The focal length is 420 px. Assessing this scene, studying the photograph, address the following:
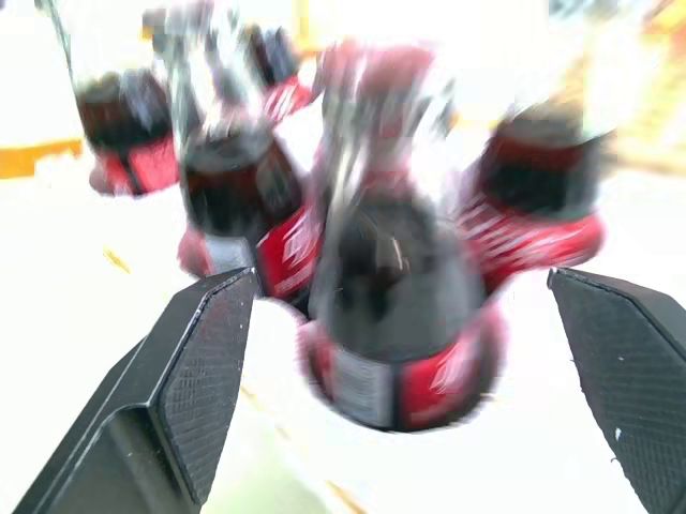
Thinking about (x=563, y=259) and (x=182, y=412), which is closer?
(x=182, y=412)

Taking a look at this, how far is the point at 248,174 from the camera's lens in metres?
0.144

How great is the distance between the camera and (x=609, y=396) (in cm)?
7.9

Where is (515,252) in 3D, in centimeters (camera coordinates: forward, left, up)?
(14.8, -6.1, 0.2)

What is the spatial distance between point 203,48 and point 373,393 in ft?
0.369

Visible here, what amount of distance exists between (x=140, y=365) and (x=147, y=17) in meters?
0.107

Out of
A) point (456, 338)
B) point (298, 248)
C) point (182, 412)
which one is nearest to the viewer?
point (182, 412)

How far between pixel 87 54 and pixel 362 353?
0.177 metres

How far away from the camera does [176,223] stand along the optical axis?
18.3cm

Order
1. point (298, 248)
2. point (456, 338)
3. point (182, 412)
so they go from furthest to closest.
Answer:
point (298, 248)
point (456, 338)
point (182, 412)

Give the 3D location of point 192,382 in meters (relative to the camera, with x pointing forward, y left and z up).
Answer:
(0.066, 0.023, -0.020)

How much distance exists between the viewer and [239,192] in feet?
0.478

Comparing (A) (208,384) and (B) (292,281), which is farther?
(B) (292,281)

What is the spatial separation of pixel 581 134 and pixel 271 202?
10.3 centimetres

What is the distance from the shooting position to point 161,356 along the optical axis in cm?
6.3

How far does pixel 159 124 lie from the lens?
19.7 centimetres

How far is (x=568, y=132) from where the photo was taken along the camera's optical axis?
13.1cm

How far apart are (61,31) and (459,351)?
201mm

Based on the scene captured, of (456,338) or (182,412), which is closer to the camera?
(182,412)

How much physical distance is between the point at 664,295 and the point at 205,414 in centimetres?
8.4

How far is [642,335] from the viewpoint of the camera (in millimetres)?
70

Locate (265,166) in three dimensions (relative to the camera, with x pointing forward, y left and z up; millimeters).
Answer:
(146, 25, 31)

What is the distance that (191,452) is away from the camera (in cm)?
6.5
